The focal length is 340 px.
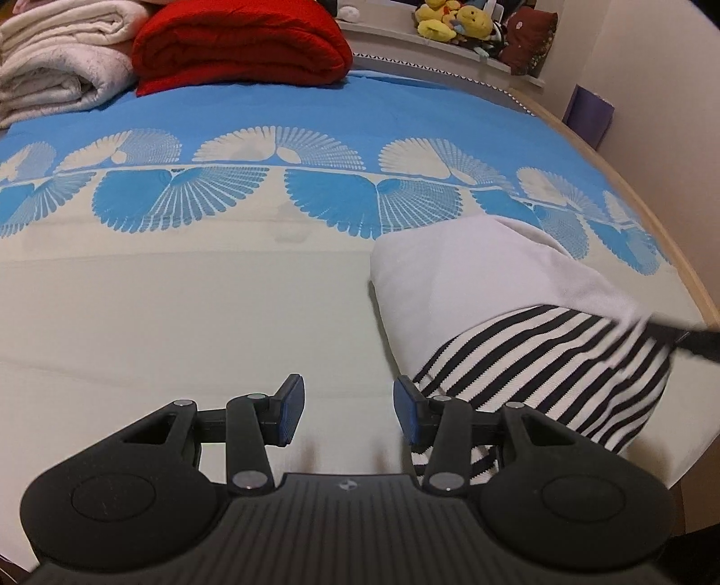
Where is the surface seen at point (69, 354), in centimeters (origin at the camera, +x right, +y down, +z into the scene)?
(-27.1, 5.1, 23.5)

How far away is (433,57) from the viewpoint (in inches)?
43.18

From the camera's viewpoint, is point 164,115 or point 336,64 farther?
point 336,64

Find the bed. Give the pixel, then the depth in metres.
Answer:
(179, 315), 0.287 metres

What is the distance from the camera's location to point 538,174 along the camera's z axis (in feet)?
2.072

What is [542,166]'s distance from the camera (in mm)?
669

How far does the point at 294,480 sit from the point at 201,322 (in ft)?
0.854

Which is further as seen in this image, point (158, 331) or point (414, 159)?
point (414, 159)

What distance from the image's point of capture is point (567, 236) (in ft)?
1.619

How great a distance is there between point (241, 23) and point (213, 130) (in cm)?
33.6

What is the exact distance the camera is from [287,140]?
0.518 meters

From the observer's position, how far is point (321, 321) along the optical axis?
1.012ft

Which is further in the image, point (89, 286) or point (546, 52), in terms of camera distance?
point (546, 52)

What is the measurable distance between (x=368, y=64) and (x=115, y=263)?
1.119 metres

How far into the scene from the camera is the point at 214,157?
0.460 meters

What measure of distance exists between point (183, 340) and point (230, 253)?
0.374 ft

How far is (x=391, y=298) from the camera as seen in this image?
10.57 inches

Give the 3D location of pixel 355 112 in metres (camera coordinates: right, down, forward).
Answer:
(0.008, -0.407, 0.644)

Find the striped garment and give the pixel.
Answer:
(540, 360)
